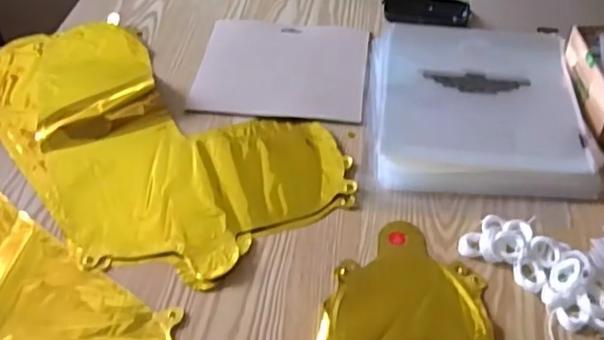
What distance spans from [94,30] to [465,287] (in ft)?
1.728

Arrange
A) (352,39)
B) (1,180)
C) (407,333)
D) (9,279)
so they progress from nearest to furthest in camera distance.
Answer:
(407,333)
(9,279)
(1,180)
(352,39)

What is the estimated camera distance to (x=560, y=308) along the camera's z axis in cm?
49.9

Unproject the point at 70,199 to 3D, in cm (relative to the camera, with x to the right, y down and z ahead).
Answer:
(-21.5, 2.3, 60.3)

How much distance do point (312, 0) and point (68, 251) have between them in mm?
457

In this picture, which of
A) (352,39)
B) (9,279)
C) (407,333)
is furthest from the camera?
(352,39)

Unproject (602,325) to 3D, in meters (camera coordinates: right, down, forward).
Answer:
(0.238, 0.121, 0.489)

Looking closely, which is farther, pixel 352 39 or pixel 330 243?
pixel 352 39

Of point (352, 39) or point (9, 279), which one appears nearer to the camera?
point (9, 279)

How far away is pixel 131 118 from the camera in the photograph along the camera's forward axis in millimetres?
656

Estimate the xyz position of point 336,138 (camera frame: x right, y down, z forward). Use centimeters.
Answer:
(3.8, -3.6, 64.3)

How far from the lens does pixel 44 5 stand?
3.846 feet

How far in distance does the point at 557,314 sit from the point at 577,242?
82mm

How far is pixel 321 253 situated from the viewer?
550mm

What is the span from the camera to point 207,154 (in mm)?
630

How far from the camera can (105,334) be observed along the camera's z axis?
1.670ft

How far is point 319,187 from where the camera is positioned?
23.48 inches

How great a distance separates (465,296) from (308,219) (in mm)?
154

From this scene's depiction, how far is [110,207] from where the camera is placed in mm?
596

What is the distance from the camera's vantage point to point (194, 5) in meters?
0.817

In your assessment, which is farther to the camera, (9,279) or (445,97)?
(445,97)

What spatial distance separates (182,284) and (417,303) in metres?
0.194

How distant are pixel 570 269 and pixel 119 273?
0.378 metres
